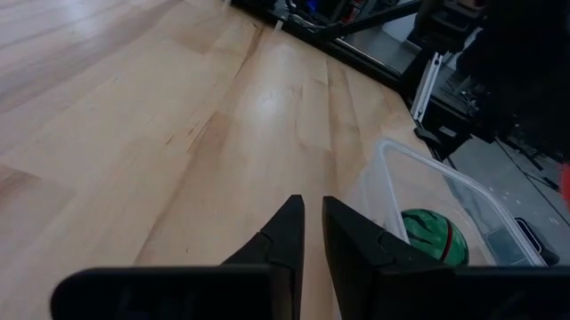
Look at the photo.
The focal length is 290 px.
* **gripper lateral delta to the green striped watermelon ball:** 3.5 inches right.
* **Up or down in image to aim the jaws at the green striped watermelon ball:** Down.
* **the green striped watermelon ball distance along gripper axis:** 2.8 inches.
